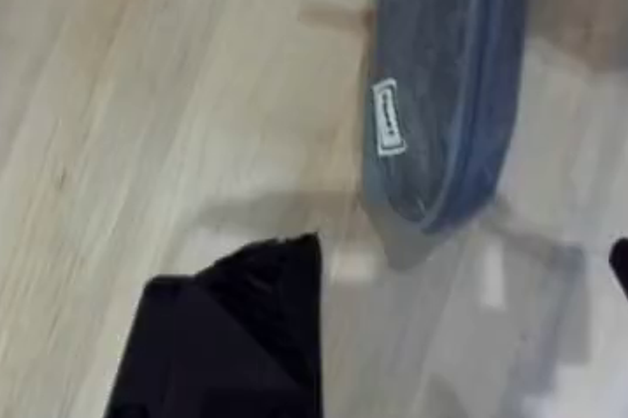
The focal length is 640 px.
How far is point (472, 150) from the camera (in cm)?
28.9
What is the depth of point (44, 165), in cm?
38.4
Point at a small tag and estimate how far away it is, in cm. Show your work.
Pixel: (388, 132)
Edges: (385, 79), (392, 155)
Size in pixels = √((392 - 385)² + (155 - 79)²) = 76 px
Physical size ≈ 4.0 cm
Depth = focal length × physical size / size in pixels = 640 × 4.0 / 76 = 33.7 cm
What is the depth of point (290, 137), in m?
0.379
